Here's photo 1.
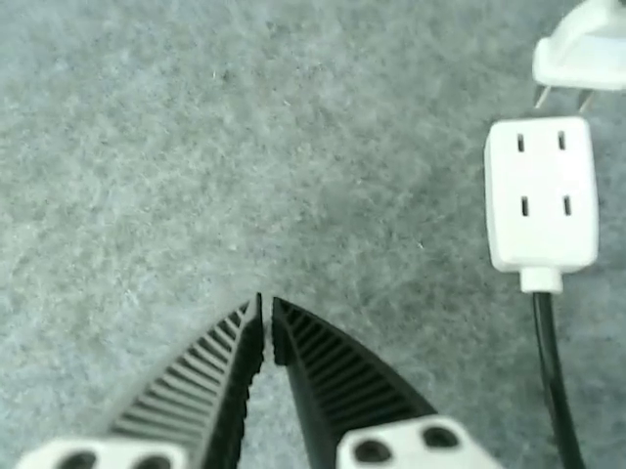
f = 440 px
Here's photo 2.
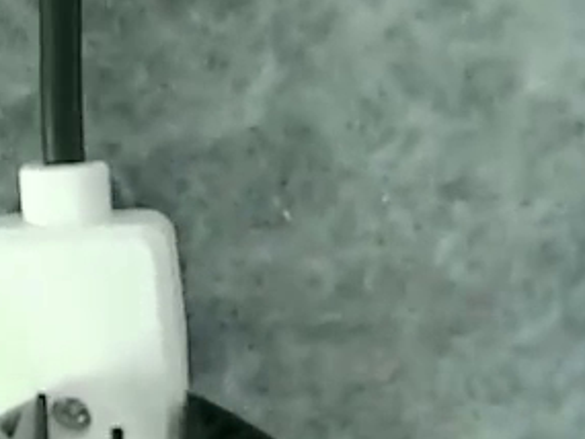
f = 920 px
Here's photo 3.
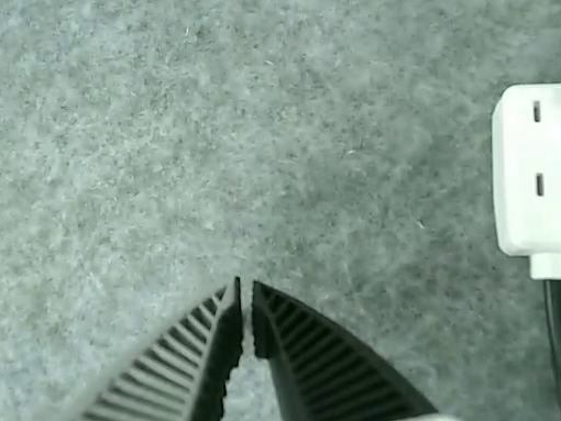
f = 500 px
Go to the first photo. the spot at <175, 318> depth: 17.9 cm
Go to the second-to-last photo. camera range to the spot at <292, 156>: 12.0 cm
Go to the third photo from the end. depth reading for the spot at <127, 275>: 18.7 cm
